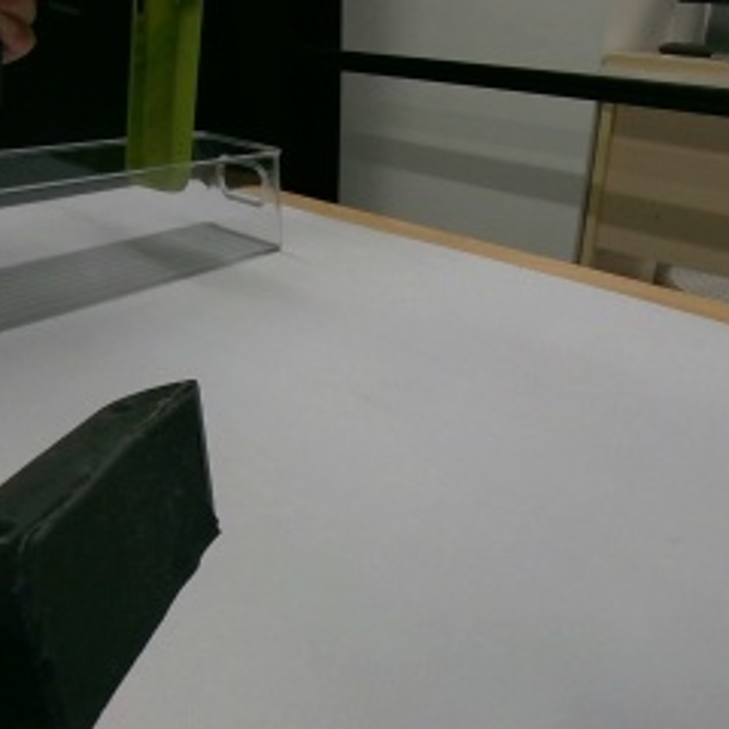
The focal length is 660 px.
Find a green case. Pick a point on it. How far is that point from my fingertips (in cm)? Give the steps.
Where the fingertips would meet: pixel (506, 402), depth: about 11.2 cm
Green case: pixel (165, 83), depth: about 41.6 cm
Forward = object depth - fingertip depth = 41.6 - 11.2 = 30.4 cm
Right of the fingertips: about -19.2 cm
Down from the fingertips: about -18.4 cm
Total distance = sqrt(forward^2 + right^2 + down^2) = sqrt(30.4^2 + (-19.2)^2 + (-18.4)^2) = 40.4 cm
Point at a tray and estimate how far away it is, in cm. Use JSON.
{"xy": [41, 259], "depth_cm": 36.3}
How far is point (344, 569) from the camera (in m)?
0.219
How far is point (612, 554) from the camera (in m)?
0.232
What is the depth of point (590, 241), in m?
1.601
